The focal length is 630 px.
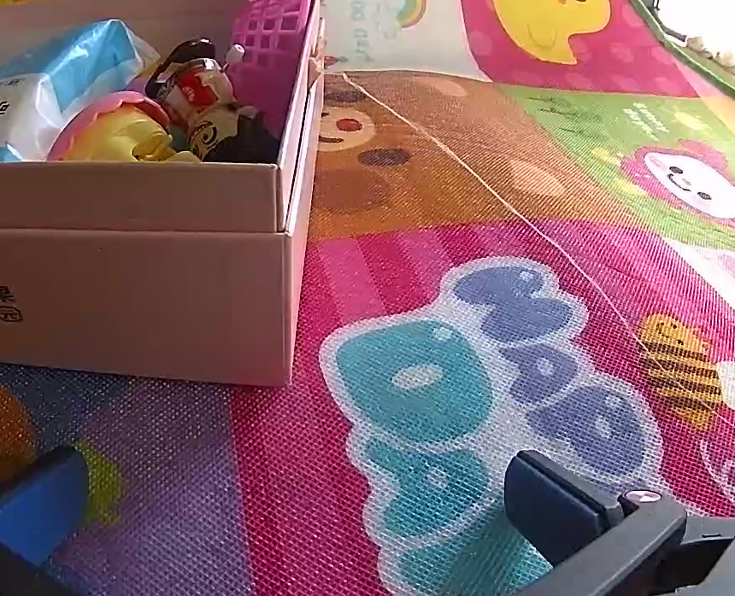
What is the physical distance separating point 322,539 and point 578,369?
0.313 ft

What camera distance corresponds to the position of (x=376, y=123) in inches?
12.43

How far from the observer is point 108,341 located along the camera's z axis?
16.6cm

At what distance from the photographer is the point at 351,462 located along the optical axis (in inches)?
6.29

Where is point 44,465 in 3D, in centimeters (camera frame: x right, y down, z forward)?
(-6.1, 3.2, 10.8)

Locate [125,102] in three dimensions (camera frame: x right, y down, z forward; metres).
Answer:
(-0.082, -0.068, 0.202)

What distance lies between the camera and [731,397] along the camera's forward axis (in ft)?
0.608

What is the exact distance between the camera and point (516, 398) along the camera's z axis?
179mm

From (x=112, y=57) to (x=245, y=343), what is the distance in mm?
151

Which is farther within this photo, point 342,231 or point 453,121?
point 453,121

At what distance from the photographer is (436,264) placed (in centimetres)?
22.6

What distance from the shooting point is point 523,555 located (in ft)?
0.458

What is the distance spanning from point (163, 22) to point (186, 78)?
0.088 metres

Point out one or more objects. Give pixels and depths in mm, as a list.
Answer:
- patterned play mat [501, 274]: 225 mm
- small figurine [202, 103]: 220 mm
- yellow-and-pink toy [125, 137]: 197 mm

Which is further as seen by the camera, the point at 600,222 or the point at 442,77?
the point at 442,77

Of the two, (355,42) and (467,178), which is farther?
(355,42)

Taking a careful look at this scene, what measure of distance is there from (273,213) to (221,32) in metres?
0.197

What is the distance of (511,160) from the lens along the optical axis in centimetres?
30.0
